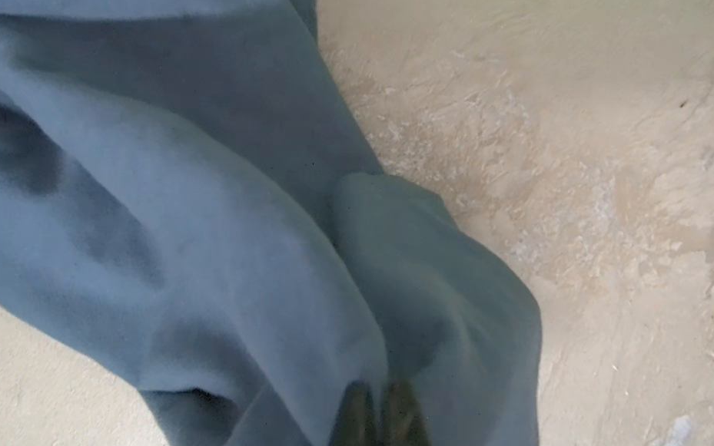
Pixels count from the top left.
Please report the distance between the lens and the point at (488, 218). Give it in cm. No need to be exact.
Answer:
25 centimeters
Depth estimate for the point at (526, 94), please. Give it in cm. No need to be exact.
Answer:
24 centimeters
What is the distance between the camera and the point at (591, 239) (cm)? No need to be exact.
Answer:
24 centimeters
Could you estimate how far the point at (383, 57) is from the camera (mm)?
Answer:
249 millimeters
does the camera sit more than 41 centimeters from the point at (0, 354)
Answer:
Nope
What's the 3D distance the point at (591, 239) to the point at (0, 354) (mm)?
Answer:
291 millimeters
